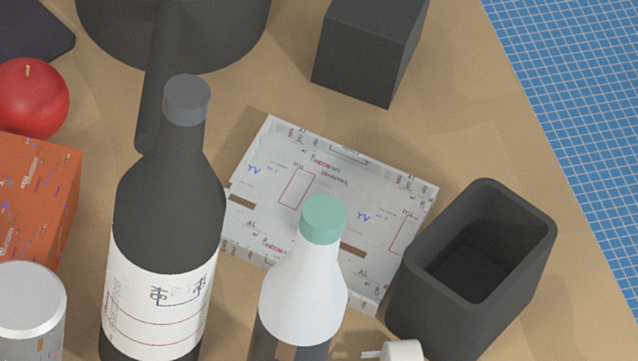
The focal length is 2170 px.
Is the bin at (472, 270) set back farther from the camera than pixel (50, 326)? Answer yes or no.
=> Yes.
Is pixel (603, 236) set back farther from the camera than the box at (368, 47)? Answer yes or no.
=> Yes.
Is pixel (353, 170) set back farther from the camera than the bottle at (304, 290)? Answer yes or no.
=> Yes.
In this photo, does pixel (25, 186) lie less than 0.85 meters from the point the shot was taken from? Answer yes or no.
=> No.
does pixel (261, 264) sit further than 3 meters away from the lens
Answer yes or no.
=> No.
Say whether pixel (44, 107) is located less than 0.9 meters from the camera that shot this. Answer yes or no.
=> No.
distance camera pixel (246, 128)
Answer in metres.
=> 1.8
